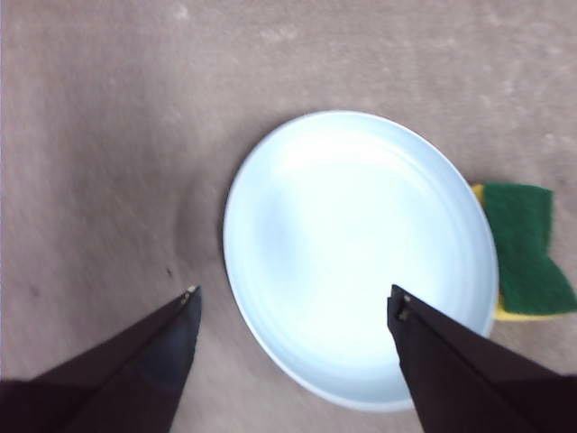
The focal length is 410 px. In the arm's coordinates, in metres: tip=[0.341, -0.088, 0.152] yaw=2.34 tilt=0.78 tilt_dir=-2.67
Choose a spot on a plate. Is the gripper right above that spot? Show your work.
Plate: pixel (345, 207)
Where the gripper would land: (232, 341)
Gap right in the picture: about 0.080 m
Gap up in the picture: about 0.098 m
Picture right, in the arm's axes = (cos(yaw), sin(yaw)) = (cos(2.34), sin(2.34)) = (-0.696, 0.718)
Picture up, in the arm's axes = (-sin(yaw), cos(yaw)) = (-0.718, -0.696)
Move = gap right * picture right + gap up * picture up = 0.080 * (-0.696, 0.718) + 0.098 * (-0.718, -0.696) = (-0.126, -0.011) m
Goal = tip + move = (0.341, -0.088) + (-0.126, -0.011) = (0.215, -0.099) m
Length of the move = sqrt((-0.126)^2 + (-0.011)^2) = 0.126 m
Lined up (within 0.02 m)? 0.126 >= 0.02, so no
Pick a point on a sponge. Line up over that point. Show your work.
Sponge: pixel (537, 292)
Where the gripper would land: (232, 341)
Gap right in the picture: about 0.226 m
Gap up in the picture: about 0.038 m
Picture right, in the arm's axes = (cos(yaw), sin(yaw)) = (cos(2.34), sin(2.34)) = (-0.696, 0.718)
Picture up, in the arm's axes = (-sin(yaw), cos(yaw)) = (-0.718, -0.696)
Move = gap right * picture right + gap up * picture up = 0.226 * (-0.696, 0.718) + 0.038 * (-0.718, -0.696) = (-0.185, 0.136) m
Goal = tip + move = (0.341, -0.088) + (-0.185, 0.136) = (0.156, 0.048) m
Length of the move = sqrt((-0.185)^2 + 0.136^2) = 0.230 m
Lined up before the move (within 0.02 m)? 0.230 >= 0.02, so no
